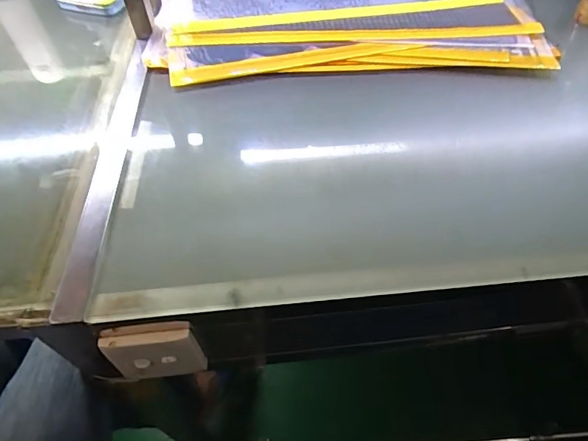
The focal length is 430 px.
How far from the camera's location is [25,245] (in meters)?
0.937

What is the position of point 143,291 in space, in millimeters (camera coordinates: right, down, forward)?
(-142, 68, 421)

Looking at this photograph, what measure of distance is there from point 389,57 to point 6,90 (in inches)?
21.46

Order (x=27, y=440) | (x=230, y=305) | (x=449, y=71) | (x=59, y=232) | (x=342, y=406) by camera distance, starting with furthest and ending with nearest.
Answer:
(x=342, y=406) → (x=59, y=232) → (x=449, y=71) → (x=27, y=440) → (x=230, y=305)

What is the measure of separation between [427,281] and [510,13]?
0.583 metres

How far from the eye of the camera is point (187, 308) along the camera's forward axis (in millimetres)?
407

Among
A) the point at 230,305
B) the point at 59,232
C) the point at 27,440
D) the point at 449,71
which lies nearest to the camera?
the point at 230,305

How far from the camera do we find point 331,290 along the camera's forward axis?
41.0 centimetres

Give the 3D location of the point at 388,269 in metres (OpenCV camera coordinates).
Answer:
(0.097, 0.050, 0.425)

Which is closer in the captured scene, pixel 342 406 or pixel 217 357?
pixel 217 357

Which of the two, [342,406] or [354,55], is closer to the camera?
[354,55]

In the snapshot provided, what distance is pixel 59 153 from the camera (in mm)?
890

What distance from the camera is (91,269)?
442 millimetres

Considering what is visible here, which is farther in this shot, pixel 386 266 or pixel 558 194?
pixel 558 194

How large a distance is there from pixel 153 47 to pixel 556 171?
3.024 feet

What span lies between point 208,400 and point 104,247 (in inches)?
20.69

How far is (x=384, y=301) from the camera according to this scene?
1.376 feet

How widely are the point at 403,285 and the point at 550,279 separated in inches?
5.90

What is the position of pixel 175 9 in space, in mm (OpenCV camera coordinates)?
(-194, -351, 736)

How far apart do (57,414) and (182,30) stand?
0.553 meters

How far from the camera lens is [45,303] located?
0.421 meters

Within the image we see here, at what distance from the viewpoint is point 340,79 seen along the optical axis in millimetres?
635

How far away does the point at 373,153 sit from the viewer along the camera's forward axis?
2.993ft
